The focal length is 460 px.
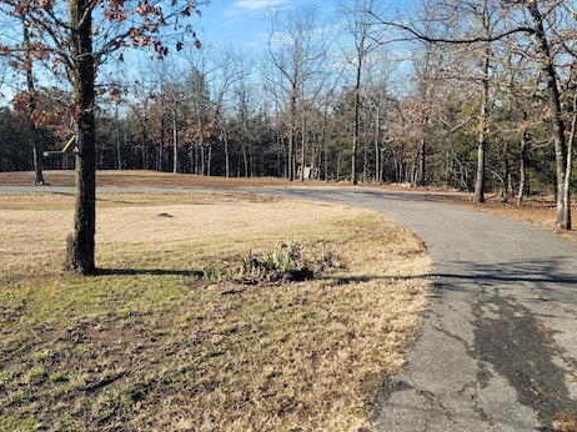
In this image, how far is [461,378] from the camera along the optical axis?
3463mm

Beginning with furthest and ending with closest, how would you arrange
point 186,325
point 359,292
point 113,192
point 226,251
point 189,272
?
1. point 113,192
2. point 226,251
3. point 189,272
4. point 359,292
5. point 186,325

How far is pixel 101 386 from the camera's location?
3.53 meters

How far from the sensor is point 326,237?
9.75 m

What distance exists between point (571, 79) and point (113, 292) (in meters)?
11.5

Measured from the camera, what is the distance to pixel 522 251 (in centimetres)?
836

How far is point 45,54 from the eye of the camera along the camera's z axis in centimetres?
583

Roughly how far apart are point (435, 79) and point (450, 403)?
1020 cm

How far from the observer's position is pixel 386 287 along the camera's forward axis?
6006mm

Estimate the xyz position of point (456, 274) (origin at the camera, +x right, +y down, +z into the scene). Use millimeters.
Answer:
(2457, 850, 6695)

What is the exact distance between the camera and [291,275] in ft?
21.6

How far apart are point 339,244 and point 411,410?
6.20m

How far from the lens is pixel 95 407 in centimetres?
320

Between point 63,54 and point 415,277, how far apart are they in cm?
551

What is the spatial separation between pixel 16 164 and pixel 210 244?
205 feet

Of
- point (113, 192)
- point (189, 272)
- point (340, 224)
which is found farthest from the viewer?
point (113, 192)

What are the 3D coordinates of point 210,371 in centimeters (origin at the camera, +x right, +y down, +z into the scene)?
(-62, 124, 371)

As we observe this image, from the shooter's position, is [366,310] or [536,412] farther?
[366,310]

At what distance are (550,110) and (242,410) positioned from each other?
11.1 m

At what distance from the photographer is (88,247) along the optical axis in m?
6.89

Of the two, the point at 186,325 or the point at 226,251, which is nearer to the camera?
the point at 186,325

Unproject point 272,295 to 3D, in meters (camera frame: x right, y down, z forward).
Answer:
(-0.19, 0.99, 5.81)

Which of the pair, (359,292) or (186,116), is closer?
(359,292)
